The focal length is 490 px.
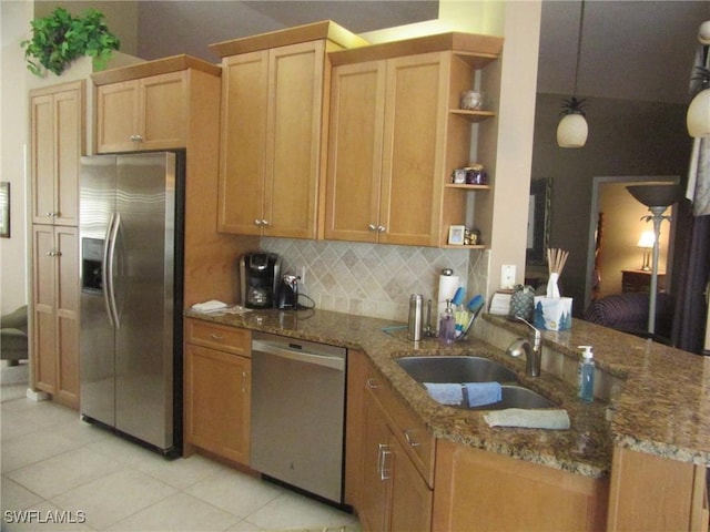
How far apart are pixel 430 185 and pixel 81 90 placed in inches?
102

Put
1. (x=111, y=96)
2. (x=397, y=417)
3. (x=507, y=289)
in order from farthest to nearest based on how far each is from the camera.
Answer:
1. (x=111, y=96)
2. (x=507, y=289)
3. (x=397, y=417)

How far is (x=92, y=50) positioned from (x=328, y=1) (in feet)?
5.84

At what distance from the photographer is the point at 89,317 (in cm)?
326

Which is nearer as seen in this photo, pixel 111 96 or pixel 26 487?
pixel 26 487

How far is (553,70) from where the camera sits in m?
4.94

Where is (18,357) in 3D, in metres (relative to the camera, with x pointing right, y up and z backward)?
(-3.00, -0.82, -4.39)

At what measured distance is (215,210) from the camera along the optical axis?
310cm

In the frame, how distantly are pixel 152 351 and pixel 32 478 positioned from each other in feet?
3.00

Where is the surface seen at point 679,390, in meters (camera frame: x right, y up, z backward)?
(0.88, -0.34, -1.34)

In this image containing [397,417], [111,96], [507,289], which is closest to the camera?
[397,417]

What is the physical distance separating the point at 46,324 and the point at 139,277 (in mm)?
1345

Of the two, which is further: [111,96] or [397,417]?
[111,96]

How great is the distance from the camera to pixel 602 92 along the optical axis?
17.3 feet

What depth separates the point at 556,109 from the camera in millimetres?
5625

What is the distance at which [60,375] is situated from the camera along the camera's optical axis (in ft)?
12.0

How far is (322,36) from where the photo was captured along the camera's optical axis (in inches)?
105

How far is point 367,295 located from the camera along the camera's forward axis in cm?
307

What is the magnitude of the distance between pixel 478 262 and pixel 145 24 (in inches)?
154

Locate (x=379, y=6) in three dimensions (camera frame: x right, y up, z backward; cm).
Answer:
(20, 204, -387)

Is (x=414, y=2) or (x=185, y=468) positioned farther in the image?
(x=414, y=2)

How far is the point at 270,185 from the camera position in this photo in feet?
9.59

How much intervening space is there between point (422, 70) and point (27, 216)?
3.24m
